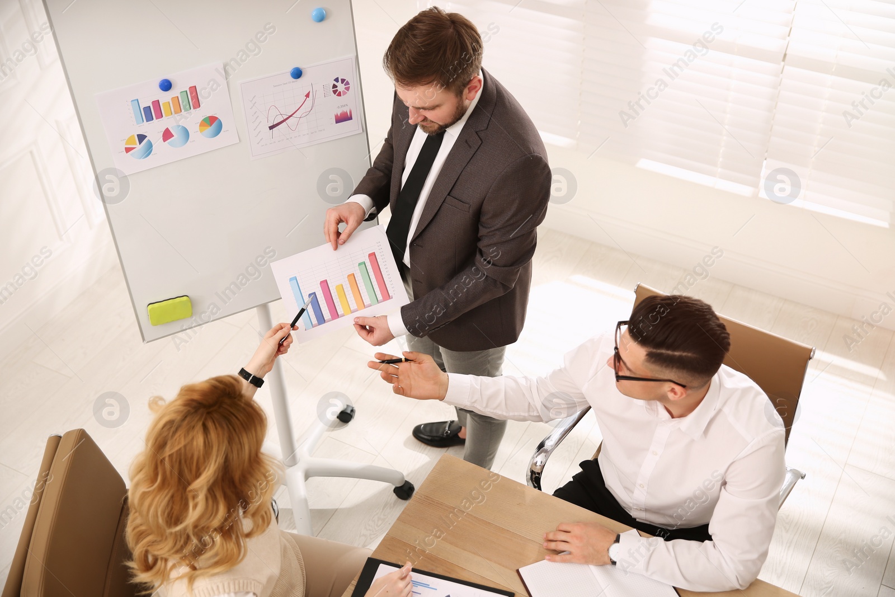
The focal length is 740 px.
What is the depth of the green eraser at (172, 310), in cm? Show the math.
Edge pixels: (148, 315), (191, 305)
True size ≈ 13.6 cm
Apparent size = √((191 − 148)² + (315 − 305)²) = 44 px
Depth = focal length × true size ÷ apparent size = 740 × 13.6 ÷ 44 = 228.7 cm
